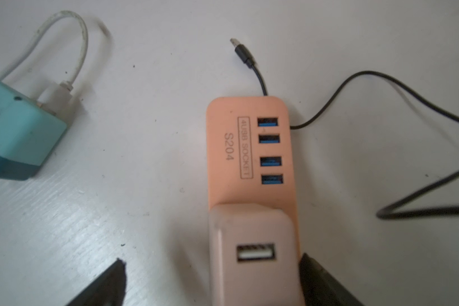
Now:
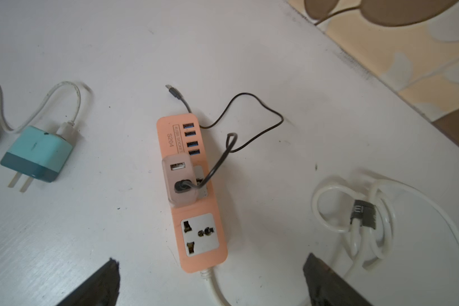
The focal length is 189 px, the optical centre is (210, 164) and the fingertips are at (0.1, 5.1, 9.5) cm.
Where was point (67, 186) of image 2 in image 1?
[49, 191]
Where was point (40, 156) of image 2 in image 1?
[1, 137]
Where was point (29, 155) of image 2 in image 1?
out of view
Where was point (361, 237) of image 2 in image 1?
out of view
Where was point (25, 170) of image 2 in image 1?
out of view
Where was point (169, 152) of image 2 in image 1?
[226, 177]
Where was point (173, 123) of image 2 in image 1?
[238, 113]
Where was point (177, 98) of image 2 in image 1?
[247, 65]
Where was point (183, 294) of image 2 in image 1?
out of view
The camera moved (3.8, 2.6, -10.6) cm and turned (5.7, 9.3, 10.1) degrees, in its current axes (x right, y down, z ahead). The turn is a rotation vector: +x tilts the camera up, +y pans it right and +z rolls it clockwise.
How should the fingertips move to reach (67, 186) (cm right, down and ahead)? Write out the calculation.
Match in image 1: (49, 191)
Lens distortion: small
Without the rotation = (49, 191) rotated by (-5.7, -9.3, -10.1) degrees = (-8, 254)
Disparity in x = -8 - 67 = -75 px
Pixels from centre = -8 - 210 = -218 px
Depth = (focal length * move right - pixels from centre * move ahead) / disparity = (189 * 3.8 - (-218) * (-10.6)) / (-75) = (718.2 - 2310.8) / (-75) = -1592.6 / (-75) = 21.2 cm
Right of the camera = (x - centre x) * depth / focal length = (67 - 210) * 21.2 / 189 = -16.0 cm
Down from the camera = (y - centre y) * depth / focal length = (186 - 164) * 21.2 / 189 = 2.5 cm
From the fingertips = (right, down, depth) - fingertips = (-16.0, 2.5, 21.2) - (0.1, 5.1, 9.5) = (-16.1, -2.6, 11.7) cm
Between the fingers? no
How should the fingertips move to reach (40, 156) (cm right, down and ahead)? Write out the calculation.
Match in image 1: (1, 137)
Lens distortion: small
Without the rotation = (1, 137) rotated by (-5.7, -9.3, -10.1) degrees = (-83, 201)
Disparity in x = -83 - 40 = -123 px
Pixels from centre = -83 - 210 = -293 px
Depth = (focal length * move right - pixels from centre * move ahead) / disparity = (189 * 3.8 - (-293) * (-10.6)) / (-123) = (718.2 - 3105.8) / (-123) = -2387.6 / (-123) = 19.4 cm
Right of the camera = (x - centre x) * depth / focal length = (40 - 210) * 19.4 / 189 = -17.4 cm
Down from the camera = (y - centre y) * depth / focal length = (156 - 164) * 19.4 / 189 = -0.8 cm
From the fingertips = (right, down, depth) - fingertips = (-17.4, -0.8, 19.4) - (0.1, 5.1, 9.5) = (-17.5, -5.9, 9.9) cm
Between the fingers? no
